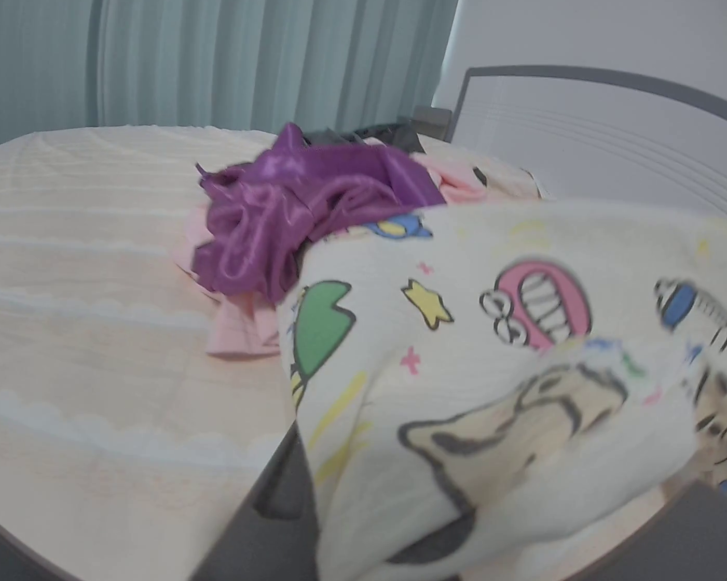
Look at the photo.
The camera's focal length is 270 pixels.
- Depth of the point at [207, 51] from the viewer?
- 0.812 metres or so.
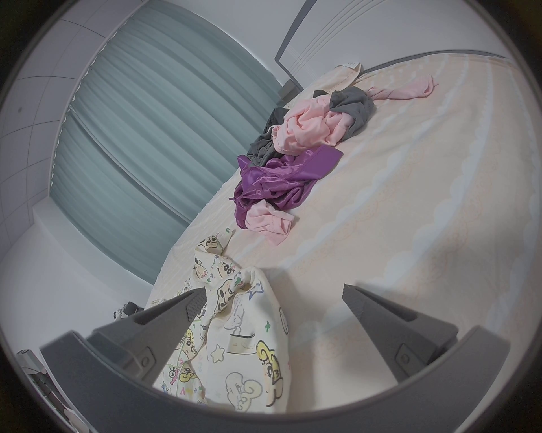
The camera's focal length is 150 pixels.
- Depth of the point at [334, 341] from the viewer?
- 0.077 metres or so.
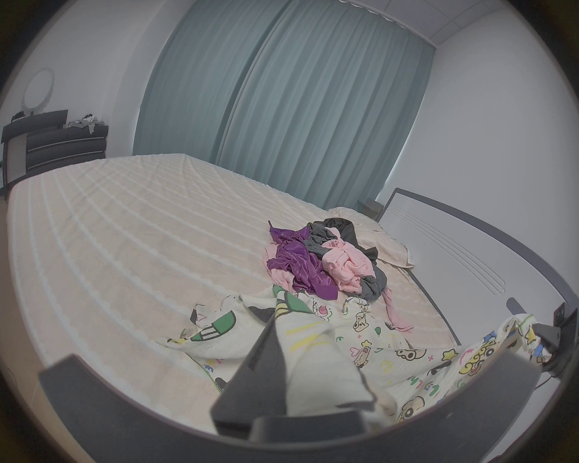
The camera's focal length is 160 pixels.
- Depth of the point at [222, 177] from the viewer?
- 0.986 metres or so.
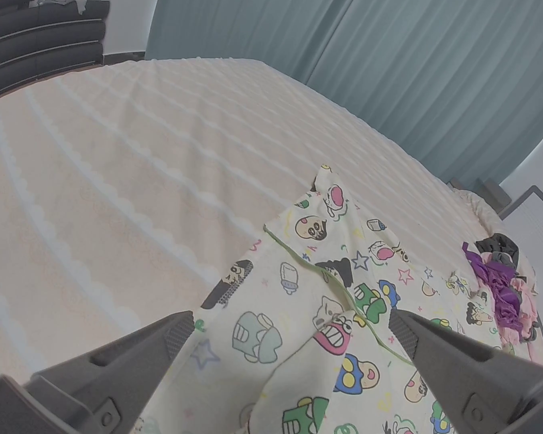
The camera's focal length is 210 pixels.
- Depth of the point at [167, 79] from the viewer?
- 0.431 metres or so.
